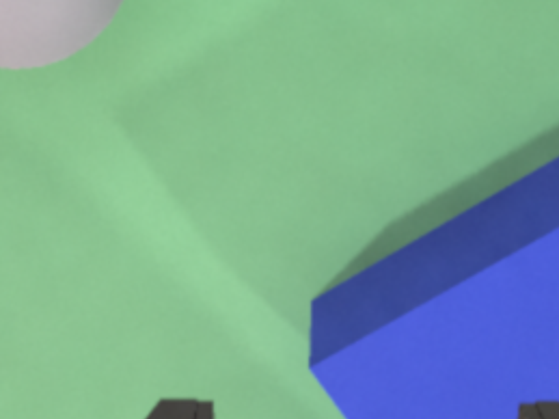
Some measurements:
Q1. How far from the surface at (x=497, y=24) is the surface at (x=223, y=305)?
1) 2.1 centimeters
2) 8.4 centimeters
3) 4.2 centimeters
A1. 2

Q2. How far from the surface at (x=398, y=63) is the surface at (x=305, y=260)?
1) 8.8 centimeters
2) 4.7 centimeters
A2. 2

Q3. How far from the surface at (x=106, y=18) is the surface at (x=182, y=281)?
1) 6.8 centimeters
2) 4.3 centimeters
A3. 1

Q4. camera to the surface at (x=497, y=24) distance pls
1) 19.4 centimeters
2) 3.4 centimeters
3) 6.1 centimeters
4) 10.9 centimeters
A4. 1

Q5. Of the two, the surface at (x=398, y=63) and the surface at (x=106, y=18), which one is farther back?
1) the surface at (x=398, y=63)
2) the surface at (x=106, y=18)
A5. 1

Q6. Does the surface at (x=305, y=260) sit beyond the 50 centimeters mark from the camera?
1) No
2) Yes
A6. 1

